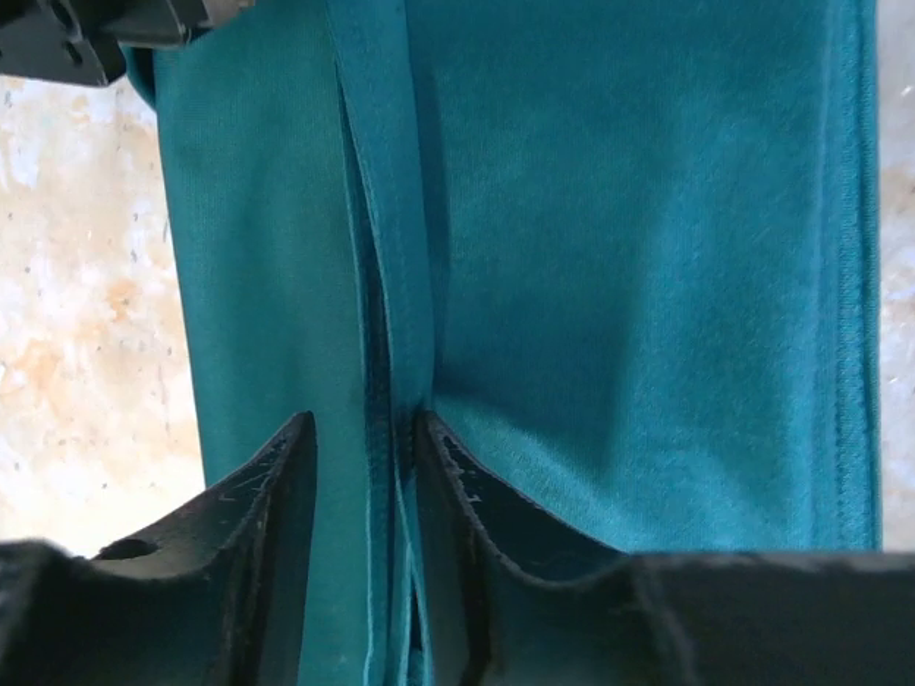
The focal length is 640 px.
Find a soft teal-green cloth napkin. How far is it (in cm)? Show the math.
Pixel: (522, 183)
Opposite edges: (189, 335), (875, 326)
Size in pixels = √((875 − 189)² + (335 − 326)²) = 686 px
True size ≈ 16.2 cm
Depth = focal length × true size / size in pixels = 640 × 16.2 / 686 = 15.1 cm
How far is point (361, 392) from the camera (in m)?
0.16
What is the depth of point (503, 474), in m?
0.15
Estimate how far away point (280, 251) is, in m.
0.16
